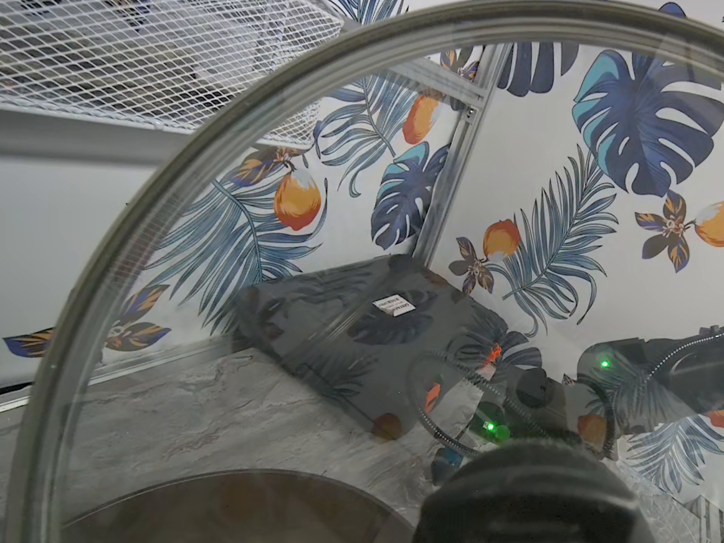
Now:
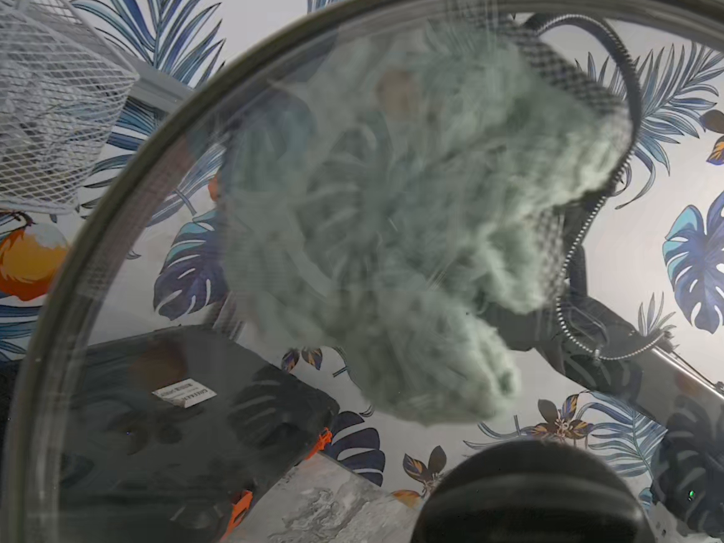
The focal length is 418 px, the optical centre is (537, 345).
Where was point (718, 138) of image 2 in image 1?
out of view
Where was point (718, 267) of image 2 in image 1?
out of view
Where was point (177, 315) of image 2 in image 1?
[388, 245]
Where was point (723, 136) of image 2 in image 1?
out of view
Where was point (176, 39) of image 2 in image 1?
out of view
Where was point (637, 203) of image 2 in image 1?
out of view
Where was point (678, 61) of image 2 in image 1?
out of view
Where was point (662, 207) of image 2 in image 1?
out of view
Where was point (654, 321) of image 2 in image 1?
out of view
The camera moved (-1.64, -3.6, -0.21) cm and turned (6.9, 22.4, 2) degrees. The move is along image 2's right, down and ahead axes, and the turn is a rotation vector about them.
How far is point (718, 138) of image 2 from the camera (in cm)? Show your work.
Same point in image 1: out of view, so can't triangulate
Estimated depth ≈ 69.4 cm
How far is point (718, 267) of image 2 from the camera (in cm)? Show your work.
Same point in image 1: out of view, so can't triangulate
Estimated depth ≈ 72.0 cm
